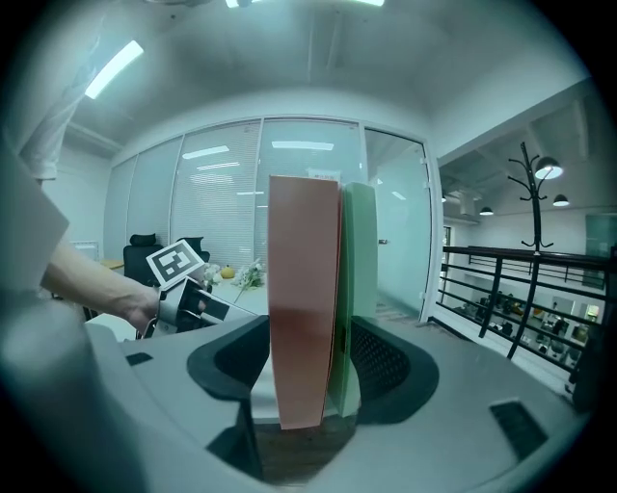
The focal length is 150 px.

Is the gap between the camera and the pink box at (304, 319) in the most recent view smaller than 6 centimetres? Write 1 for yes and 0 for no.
0
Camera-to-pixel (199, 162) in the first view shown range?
Around 133.7 centimetres.
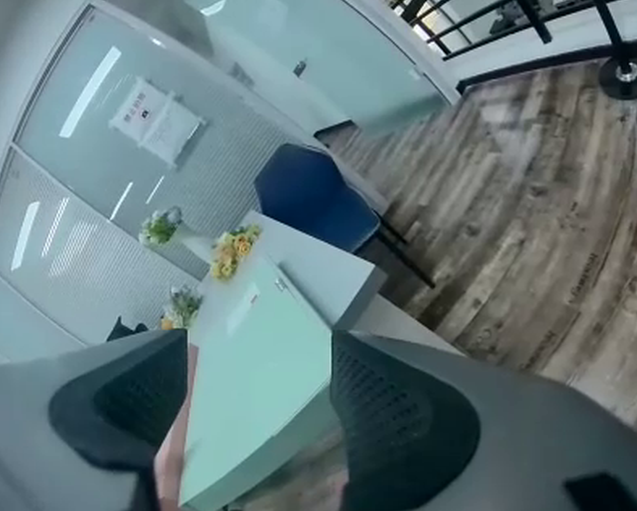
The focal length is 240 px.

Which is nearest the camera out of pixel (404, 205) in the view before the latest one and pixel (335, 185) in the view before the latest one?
Pixel (335, 185) in the view before the latest one is the nearer one.
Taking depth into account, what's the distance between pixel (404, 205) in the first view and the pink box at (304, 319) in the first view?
Just about 224.1 centimetres.
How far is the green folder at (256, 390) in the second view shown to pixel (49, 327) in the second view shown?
~235.3 centimetres
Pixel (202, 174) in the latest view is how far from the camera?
Pixel (202, 174) in the latest view sits about 123.0 centimetres away.
